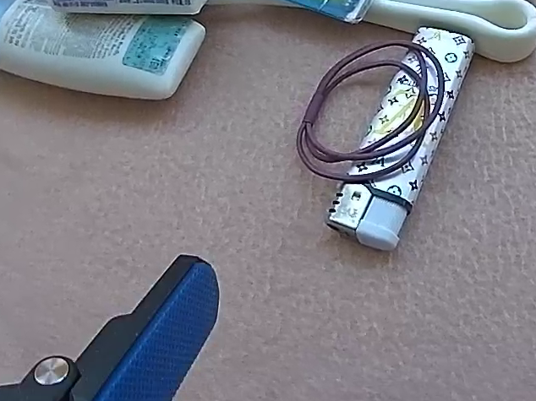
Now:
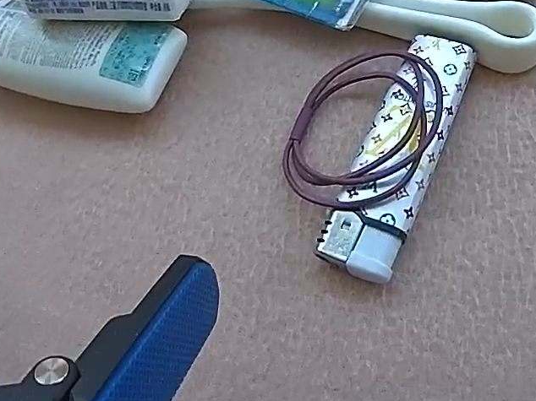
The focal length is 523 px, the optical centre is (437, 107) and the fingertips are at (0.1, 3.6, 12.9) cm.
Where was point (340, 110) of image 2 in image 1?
[349, 96]
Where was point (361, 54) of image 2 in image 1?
[368, 45]
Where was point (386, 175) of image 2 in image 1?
[393, 151]
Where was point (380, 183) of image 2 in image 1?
[388, 158]
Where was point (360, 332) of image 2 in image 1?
[367, 296]
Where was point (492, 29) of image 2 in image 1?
[489, 22]
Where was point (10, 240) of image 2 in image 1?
[30, 221]
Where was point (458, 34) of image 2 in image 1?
[458, 26]
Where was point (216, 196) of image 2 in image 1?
[232, 174]
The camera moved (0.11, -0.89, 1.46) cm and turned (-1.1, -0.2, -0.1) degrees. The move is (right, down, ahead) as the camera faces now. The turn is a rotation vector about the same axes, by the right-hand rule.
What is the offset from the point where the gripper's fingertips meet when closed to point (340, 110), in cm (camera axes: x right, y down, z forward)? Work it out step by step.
Match in image 1: (349, 96)
Lens distortion: small
Without the rotation = (349, 96) rotated by (1.1, 0.2, 0.1) degrees = (351, 86)
Parallax in y = 86 - 110 = -24 px
Pixels from centre = 86 - 107 = -21 px
Depth = (focal length * move down - pixels from centre * move ahead) / parallax = (523 * (-0.89) - (-21) * 1.46) / (-24) = (-465.47 - (-30.66)) / (-24) = -434.81 / (-24) = 18.1 cm
Right of the camera = (x - centre x) * depth / focal length = (340 - 437) * 18.1 / 523 = -3.4 cm
Down from the camera = (y - centre y) * depth / focal length = (110 - 107) * 18.1 / 523 = 0.1 cm
Offset = (right, down, depth) - fingertips = (-3.4, 0.1, 18.1) - (0.1, 3.6, 12.9) = (-3.5, -3.5, 5.2) cm
Is that point where the fingertips would close? no
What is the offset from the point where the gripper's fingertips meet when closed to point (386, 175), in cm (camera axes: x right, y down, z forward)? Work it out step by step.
Match in image 1: (393, 151)
Lens distortion: small
Without the rotation = (393, 151) rotated by (1.1, 0.2, 0.1) degrees = (395, 141)
Parallax in y = 141 - 175 = -34 px
Pixels from centre = 141 - 107 = 34 px
Depth = (focal length * move down - pixels from centre * move ahead) / parallax = (523 * (-0.89) - 34 * 1.46) / (-34) = (-465.47 - 49.64) / (-34) = -515.11 / (-34) = 15.2 cm
Right of the camera = (x - centre x) * depth / focal length = (386 - 437) * 15.2 / 523 = -1.5 cm
Down from the camera = (y - centre y) * depth / focal length = (175 - 107) * 15.2 / 523 = 2.0 cm
Offset = (right, down, depth) - fingertips = (-1.5, 2.0, 15.2) - (0.1, 3.6, 12.9) = (-1.6, -1.6, 2.3) cm
Is that point where the fingertips would close? no
